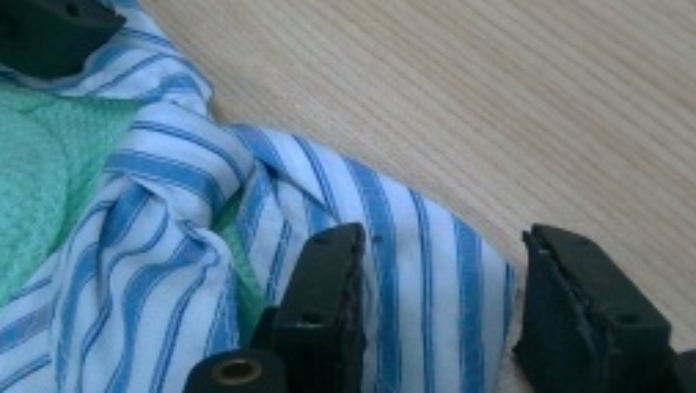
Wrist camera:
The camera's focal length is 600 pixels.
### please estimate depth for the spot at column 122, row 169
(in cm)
11.6

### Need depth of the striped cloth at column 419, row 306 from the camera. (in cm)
9.1

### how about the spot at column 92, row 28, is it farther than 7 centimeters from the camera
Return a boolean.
true

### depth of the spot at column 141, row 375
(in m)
0.090

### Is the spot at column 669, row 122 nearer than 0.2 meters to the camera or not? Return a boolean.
true

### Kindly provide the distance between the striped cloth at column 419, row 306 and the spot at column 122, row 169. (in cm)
6.3

